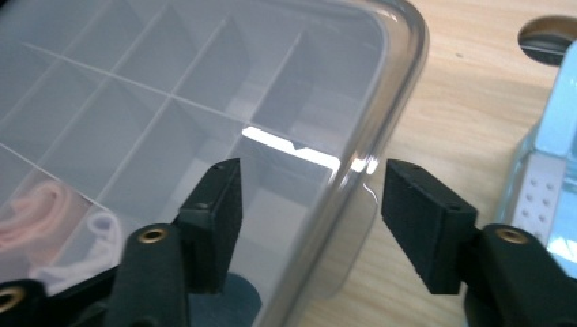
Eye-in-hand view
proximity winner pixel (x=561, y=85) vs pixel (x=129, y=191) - Pixel (x=561, y=85).
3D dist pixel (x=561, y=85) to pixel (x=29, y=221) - 260mm.
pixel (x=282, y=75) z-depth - 184mm.
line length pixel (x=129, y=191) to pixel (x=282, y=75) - 121mm.
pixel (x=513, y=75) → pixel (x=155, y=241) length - 252mm.
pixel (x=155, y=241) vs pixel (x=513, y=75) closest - Pixel (x=155, y=241).
